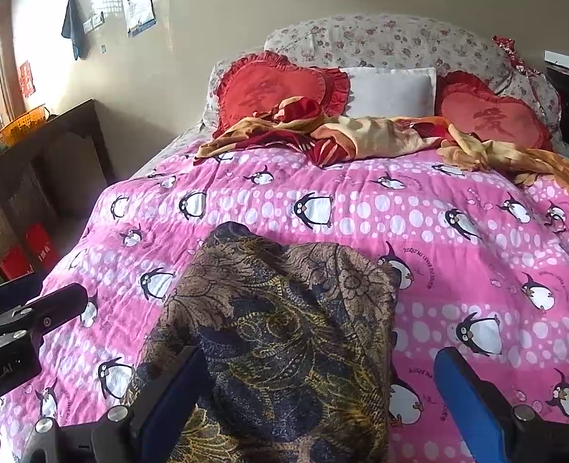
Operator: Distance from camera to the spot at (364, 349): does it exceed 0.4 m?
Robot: nope
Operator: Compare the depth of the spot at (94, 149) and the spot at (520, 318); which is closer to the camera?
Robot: the spot at (520, 318)
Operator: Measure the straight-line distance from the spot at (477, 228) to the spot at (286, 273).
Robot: 0.242 m
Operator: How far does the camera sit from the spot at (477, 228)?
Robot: 0.314 m
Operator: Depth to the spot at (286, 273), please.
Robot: 0.286 m
